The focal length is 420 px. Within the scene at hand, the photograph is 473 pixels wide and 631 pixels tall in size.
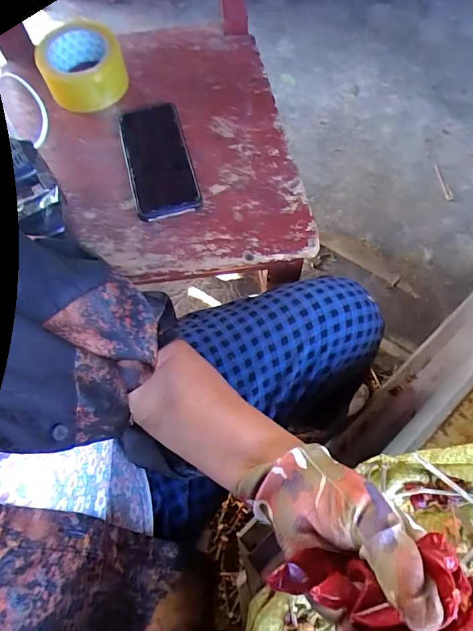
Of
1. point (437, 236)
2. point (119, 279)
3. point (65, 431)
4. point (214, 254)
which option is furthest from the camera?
point (437, 236)

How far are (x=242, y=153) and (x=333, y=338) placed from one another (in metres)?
0.272

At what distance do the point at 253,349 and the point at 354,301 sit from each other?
11.8 centimetres

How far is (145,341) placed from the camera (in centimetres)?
31.5

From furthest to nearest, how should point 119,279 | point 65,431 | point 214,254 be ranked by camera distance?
point 214,254 > point 119,279 > point 65,431

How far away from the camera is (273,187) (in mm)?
511

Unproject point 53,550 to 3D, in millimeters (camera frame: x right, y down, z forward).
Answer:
(-107, 138, 245)

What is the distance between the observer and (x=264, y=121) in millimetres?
547

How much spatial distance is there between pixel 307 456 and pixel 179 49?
60.7 cm

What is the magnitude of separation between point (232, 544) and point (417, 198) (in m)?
0.979

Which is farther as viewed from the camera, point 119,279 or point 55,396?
point 119,279

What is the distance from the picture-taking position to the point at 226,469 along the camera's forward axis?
29.0 centimetres

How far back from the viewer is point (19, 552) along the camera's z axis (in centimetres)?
22.8

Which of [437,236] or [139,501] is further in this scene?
[437,236]

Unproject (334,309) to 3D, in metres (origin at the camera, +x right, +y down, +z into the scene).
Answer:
(0.100, -0.006, 0.425)

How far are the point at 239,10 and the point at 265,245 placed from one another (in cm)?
36.6

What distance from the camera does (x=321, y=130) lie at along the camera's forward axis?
51.65 inches

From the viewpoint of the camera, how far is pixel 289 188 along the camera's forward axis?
0.510 meters

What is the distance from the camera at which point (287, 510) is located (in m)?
0.249

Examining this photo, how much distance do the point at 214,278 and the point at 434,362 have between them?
0.552 meters

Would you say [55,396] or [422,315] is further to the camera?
[422,315]

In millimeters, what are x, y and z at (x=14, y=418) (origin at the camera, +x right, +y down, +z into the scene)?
(-122, 57, 229)

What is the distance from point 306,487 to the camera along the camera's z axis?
0.248m
